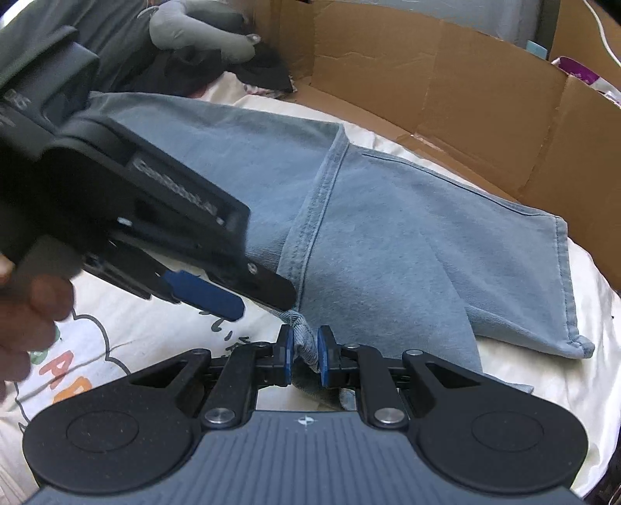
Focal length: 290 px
Next, the distance between point (308, 66) and point (219, 365). I need it in centimeters.
=> 68.3 cm.
Next, the distance between point (521, 307) and point (290, 184). I need it in centimeters.
=> 26.8 cm.
Next, the distance between point (533, 141) and point (495, 320). I need it in centimeters.
=> 28.6 cm.
Which one is closer up, point (308, 66) or point (330, 32)?
=> Point (330, 32).
Give me the depth of point (521, 307). I need it in centimeters.
=> 21.8 cm.
Compared with point (495, 320), is point (290, 184) farther from the camera? True or false?
=> True.
What is the depth value of point (533, 141) (centimeters)?
=> 27.9 cm.
What's the camera's distance to point (219, 365) (centimeters)?
=> 8.4 cm.
